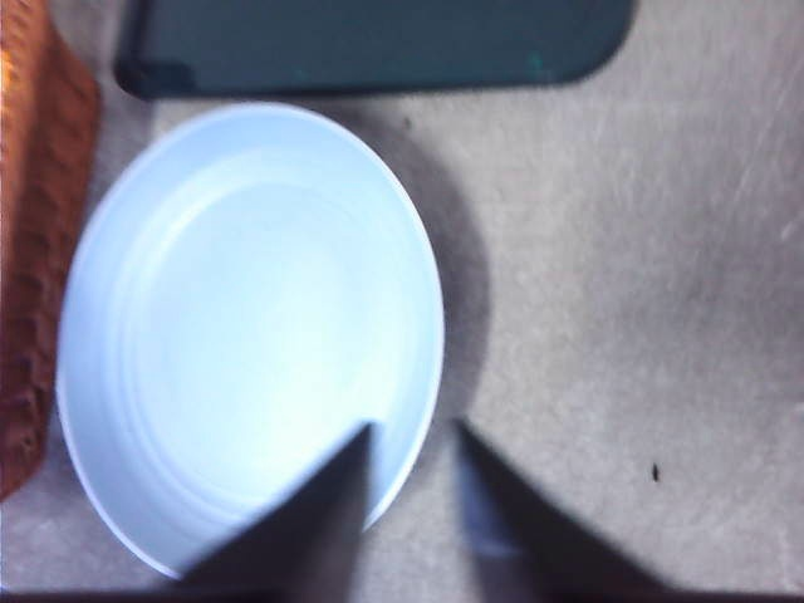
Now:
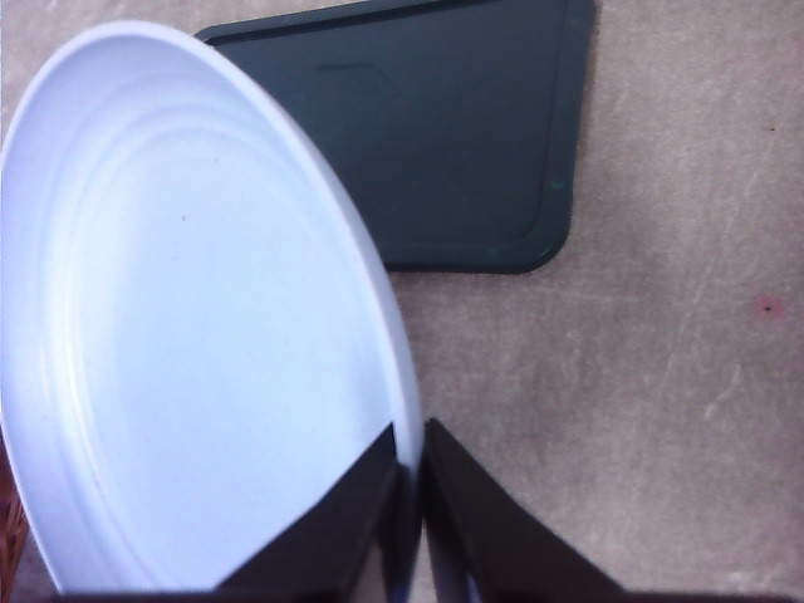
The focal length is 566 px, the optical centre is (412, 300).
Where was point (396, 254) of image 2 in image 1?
[419, 72]
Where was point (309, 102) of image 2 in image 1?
out of view
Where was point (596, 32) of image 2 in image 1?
out of view
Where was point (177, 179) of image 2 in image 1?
out of view
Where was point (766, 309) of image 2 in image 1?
out of view
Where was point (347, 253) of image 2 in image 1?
moved
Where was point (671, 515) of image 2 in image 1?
[733, 346]
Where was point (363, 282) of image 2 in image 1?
moved
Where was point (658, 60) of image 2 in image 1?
out of view
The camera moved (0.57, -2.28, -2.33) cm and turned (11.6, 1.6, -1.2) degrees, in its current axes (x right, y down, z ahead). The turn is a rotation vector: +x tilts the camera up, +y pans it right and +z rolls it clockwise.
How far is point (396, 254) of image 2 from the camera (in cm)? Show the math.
Match in image 1: (419, 72)
Lens distortion: small
Without the rotation = (419, 72) rotated by (-11.6, -1.6, 1.2) degrees = (407, 197)
Shift in y = 197 − 254 = -57 px
Pixels from centre = 197 − 300 = -103 px
Depth = (focal length × move down − pixels from centre × move ahead) / shift = (566 × (-2.28) − (-103) × (-2.33)) / (-57) = (-1290.48 − 239.99) / (-57) = -1530.47 / (-57) = 26.9 cm
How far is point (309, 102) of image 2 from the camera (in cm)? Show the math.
Match in image 1: out of view, so can't triangulate
Depth ≈ 32.4 cm
